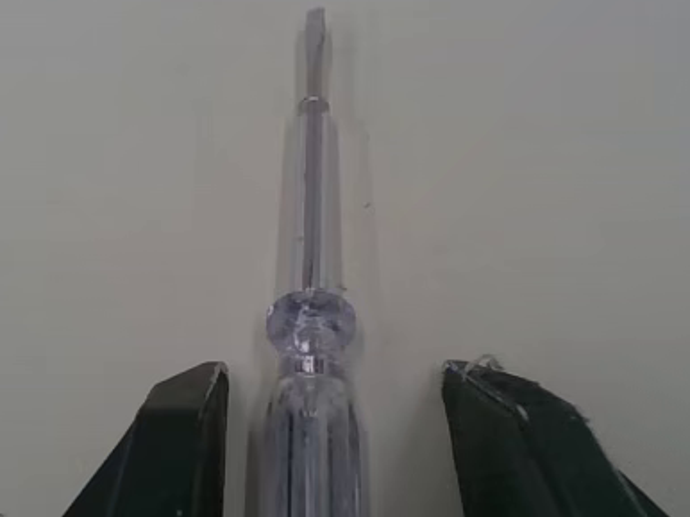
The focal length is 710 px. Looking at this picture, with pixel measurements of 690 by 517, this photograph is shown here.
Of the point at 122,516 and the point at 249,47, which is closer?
the point at 122,516

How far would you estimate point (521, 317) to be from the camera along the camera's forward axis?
110 mm

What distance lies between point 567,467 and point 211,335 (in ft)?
0.193

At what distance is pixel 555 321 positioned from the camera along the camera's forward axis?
110 mm

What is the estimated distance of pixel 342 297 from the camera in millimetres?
105

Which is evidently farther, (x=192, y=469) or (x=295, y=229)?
(x=295, y=229)

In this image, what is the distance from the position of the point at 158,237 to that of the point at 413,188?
4.4cm

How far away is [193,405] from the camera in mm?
78

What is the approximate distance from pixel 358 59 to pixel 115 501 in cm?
9.7

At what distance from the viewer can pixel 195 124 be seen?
0.128m

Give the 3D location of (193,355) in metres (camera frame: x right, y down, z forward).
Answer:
(-0.023, 0.015, 0.107)

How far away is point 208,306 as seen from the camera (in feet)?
0.363

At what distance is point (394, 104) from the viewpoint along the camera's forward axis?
0.427 ft

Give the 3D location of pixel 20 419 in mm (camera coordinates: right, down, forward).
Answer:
(-49, 24, 100)

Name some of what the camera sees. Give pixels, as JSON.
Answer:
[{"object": "clear-handled screwdriver", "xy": [313, 424]}]

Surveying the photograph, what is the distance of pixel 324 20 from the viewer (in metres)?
0.140

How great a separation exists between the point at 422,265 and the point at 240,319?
30mm
